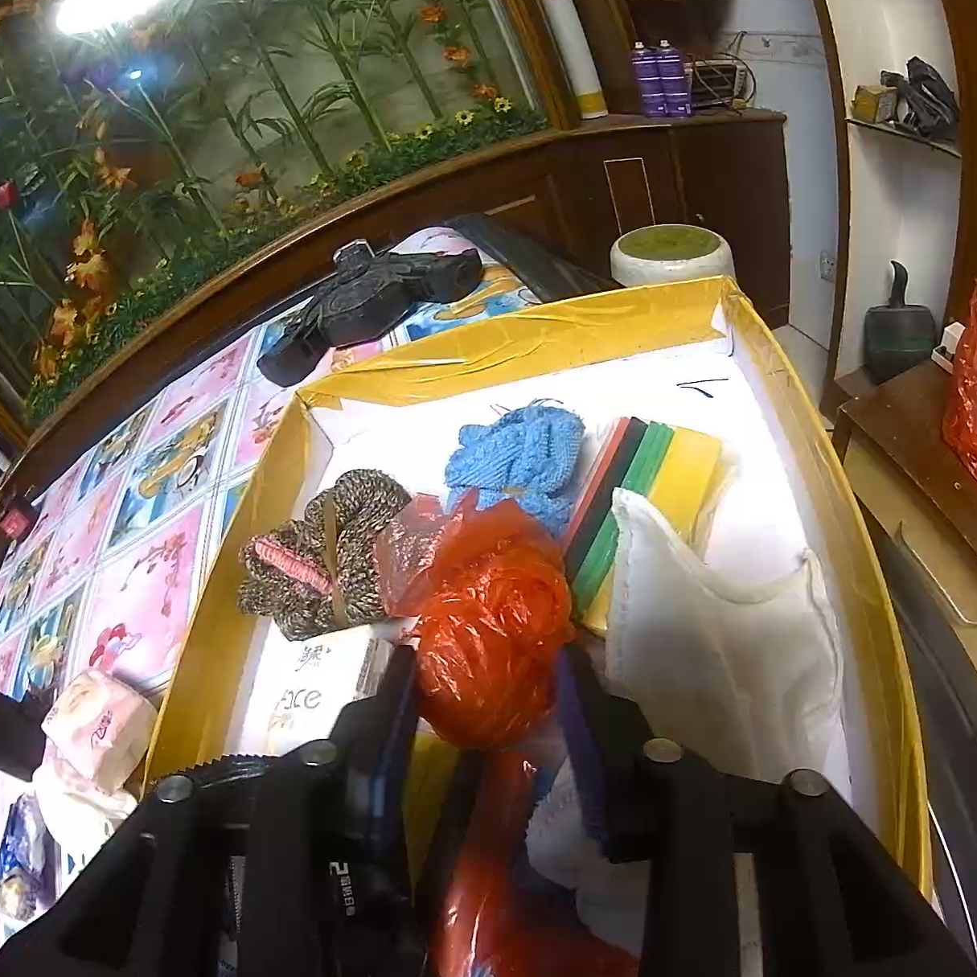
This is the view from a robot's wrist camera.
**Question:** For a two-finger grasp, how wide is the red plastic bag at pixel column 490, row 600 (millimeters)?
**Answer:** I'd say 40 mm.

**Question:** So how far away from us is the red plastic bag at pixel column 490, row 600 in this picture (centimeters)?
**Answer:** Close to 12.5 cm.

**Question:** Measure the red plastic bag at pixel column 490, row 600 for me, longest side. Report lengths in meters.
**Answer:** It's about 0.060 m long.

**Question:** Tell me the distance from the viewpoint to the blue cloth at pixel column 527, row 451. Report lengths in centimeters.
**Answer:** Around 20.4 cm.

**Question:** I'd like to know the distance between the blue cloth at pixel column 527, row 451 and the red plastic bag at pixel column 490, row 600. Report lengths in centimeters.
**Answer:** Somewhere around 9.5 cm.

